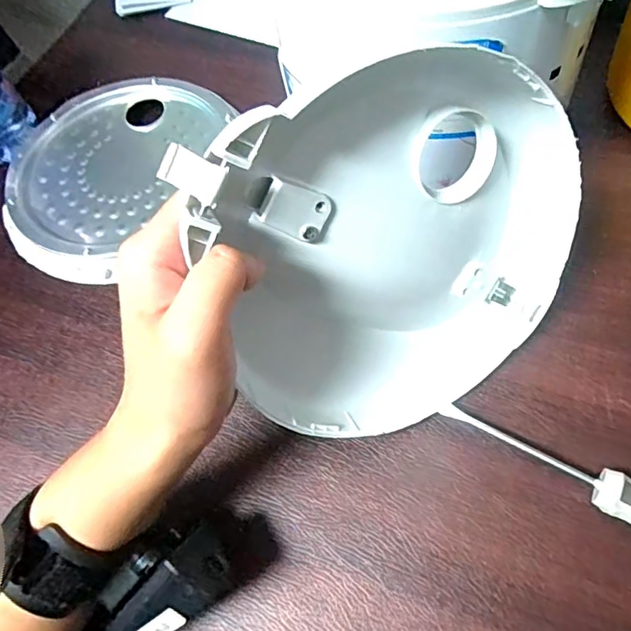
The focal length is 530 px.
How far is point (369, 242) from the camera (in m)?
0.26
